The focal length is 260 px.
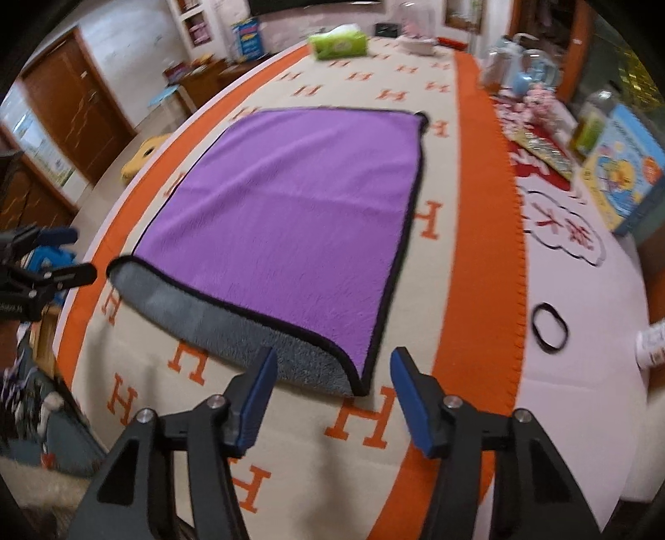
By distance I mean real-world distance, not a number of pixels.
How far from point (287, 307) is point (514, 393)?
0.196m

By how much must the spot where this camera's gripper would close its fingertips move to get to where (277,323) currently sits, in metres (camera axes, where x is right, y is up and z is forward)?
(-0.040, 0.010, 0.042)

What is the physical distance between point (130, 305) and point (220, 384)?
0.492 ft

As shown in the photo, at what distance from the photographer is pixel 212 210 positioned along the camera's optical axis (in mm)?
241

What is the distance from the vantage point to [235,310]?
0.186 m

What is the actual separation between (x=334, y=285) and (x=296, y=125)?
239mm

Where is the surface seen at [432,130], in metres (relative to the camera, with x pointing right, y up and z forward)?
(0.130, 0.205, 0.275)

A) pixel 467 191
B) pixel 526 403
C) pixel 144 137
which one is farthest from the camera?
pixel 144 137

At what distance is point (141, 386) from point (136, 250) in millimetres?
160

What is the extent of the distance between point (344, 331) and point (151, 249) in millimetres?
233

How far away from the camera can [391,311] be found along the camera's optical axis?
7.41 inches

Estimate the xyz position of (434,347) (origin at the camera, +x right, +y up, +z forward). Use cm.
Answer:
(7.5, -4.6, 17.4)

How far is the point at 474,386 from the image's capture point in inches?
6.24

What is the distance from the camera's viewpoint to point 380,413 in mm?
160

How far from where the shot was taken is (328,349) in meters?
0.154

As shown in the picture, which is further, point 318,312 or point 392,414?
point 318,312

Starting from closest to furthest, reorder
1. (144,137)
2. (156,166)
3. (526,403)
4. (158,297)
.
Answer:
(526,403), (158,297), (156,166), (144,137)

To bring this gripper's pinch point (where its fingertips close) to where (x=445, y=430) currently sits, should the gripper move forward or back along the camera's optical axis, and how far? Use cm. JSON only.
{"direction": "back", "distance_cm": 6.2}

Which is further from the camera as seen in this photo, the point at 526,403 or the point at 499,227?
the point at 499,227

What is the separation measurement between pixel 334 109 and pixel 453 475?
0.395m

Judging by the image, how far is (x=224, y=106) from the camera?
0.366 m

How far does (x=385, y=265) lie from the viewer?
0.655ft

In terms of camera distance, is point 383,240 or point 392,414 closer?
point 392,414

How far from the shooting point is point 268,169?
25.6 centimetres

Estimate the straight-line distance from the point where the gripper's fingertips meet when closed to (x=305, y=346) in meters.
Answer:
0.036

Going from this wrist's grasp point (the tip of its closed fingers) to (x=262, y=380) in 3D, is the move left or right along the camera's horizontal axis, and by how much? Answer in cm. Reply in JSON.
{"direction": "left", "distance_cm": 3.0}

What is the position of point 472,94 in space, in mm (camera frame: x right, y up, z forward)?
(266, 365, 329)
